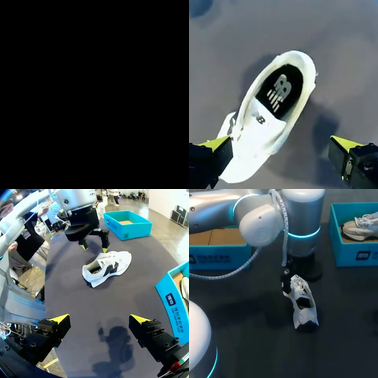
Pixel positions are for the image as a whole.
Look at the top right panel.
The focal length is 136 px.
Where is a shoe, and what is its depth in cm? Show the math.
Location: (270, 115)
Endpoints: (242, 101), (288, 135)
Size in pixels = sqrt((288 - 242)^2 + (135 - 101)^2) = 57 px
Real size ≈ 7.5 cm
Depth = focal length * real size / size in pixels = 136 * 7.5 / 57 = 17.9 cm
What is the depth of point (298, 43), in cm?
26.3
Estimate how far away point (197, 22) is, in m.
0.264
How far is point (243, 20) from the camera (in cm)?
26.3
